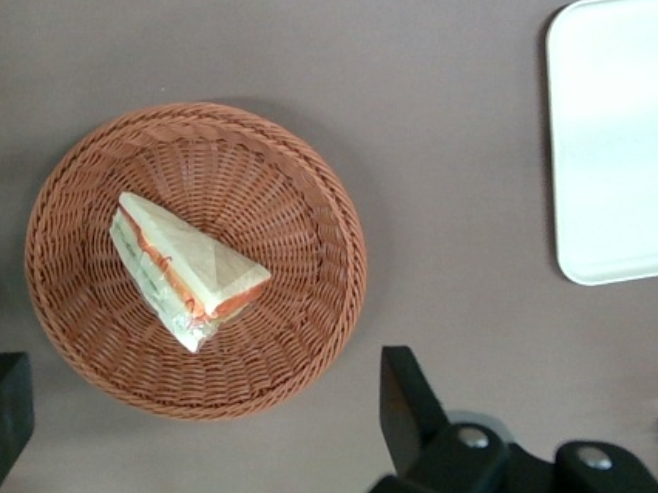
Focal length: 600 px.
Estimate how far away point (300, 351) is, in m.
0.548
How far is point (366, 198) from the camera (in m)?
0.554
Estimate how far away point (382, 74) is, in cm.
52.7
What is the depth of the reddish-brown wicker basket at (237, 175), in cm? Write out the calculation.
Physical size ≈ 28.8 cm
Opposite edges: (27, 261), (365, 261)
Apparent size = 365 − 27 = 338 px
Depth = focal length × physical size / apparent size = 600 × 28.8 / 338 = 51.1 cm
